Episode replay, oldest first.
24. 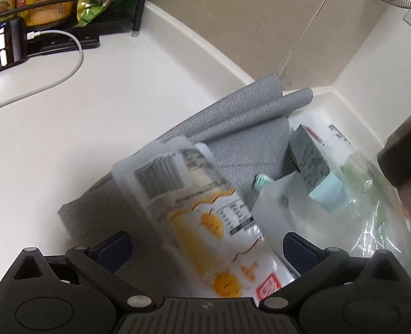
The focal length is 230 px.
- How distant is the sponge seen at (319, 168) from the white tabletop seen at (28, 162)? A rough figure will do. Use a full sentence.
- distance from the white tabletop seen at (28, 162) to the sponge seen at (319, 168) is roughly 28 centimeters
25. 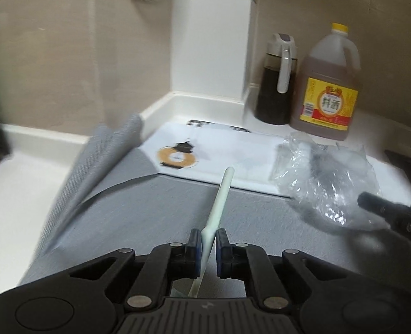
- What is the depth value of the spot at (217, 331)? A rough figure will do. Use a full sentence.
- The distance between the lens and the spot at (217, 331) is 5 centimeters.
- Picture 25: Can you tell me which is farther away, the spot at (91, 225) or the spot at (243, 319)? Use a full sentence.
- Seen from the camera, of the spot at (91, 225) and the spot at (243, 319) the further one is the spot at (91, 225).
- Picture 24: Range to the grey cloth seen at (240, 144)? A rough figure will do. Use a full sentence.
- From the lens, the grey cloth seen at (240, 144) is about 24 centimeters away.
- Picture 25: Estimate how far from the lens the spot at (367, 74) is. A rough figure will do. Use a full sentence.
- The camera depth at the spot at (367, 74) is 44 centimeters.
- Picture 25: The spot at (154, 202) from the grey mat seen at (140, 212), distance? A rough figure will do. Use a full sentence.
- The distance from the spot at (154, 202) to the grey mat seen at (140, 212) is 2 centimeters.
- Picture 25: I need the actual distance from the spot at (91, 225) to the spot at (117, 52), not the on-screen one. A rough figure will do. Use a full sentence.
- From the spot at (91, 225) to the spot at (117, 52) it is 25 centimeters.
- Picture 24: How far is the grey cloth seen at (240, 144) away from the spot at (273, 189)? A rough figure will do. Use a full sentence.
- The distance from the grey cloth seen at (240, 144) to the spot at (273, 189) is 6 centimeters.
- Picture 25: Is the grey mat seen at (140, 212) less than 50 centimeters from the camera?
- yes
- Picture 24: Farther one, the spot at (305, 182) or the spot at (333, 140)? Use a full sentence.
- Of the pair the spot at (305, 182) and the spot at (333, 140), the one farther out is the spot at (333, 140).
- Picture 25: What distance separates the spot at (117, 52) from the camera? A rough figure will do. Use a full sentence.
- The distance from the camera to the spot at (117, 52) comes out to 30 centimeters.
